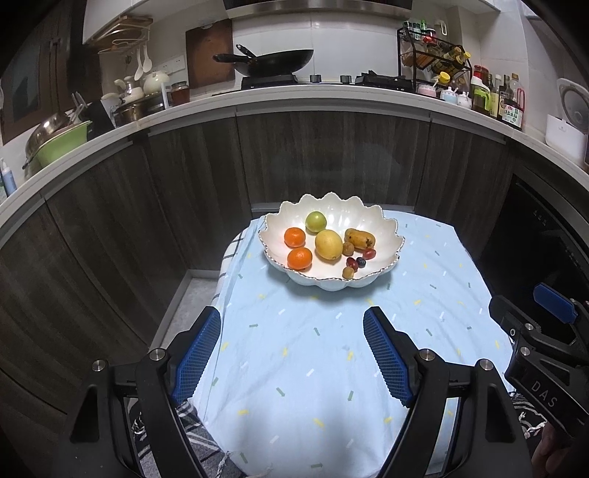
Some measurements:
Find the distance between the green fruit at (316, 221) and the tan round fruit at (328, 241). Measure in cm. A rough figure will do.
9 centimetres.
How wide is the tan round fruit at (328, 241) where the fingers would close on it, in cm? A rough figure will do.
5 centimetres.
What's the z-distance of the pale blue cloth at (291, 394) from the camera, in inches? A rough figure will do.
10 inches.
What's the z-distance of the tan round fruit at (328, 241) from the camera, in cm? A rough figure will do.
43 centimetres.
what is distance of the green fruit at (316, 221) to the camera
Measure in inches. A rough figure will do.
20 inches.
